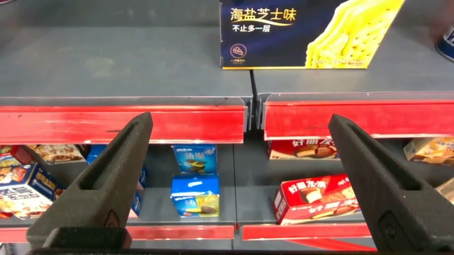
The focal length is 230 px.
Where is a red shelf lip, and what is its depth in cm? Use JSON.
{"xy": [203, 124], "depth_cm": 22.9}
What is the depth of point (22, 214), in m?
0.540
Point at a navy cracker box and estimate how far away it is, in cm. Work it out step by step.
Position in the image: (282, 34)
Edges: (221, 34), (384, 34)
Apparent size = 384 − 221 = 163 px
Physical size ≈ 15.3 cm
Depth = focal length × physical size / apparent size = 230 × 15.3 / 163 = 21.6 cm
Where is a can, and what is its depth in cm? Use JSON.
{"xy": [445, 43], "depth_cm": 25.9}
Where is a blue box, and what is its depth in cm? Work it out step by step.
Position in the image: (194, 195)
Edges: (171, 195), (218, 195)
Apparent size = 218 − 171 = 47 px
Physical size ≈ 9.6 cm
Depth = focal length × physical size / apparent size = 230 × 9.6 / 47 = 47.0 cm
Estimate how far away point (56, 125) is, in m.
0.229
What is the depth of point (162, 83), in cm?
23.7
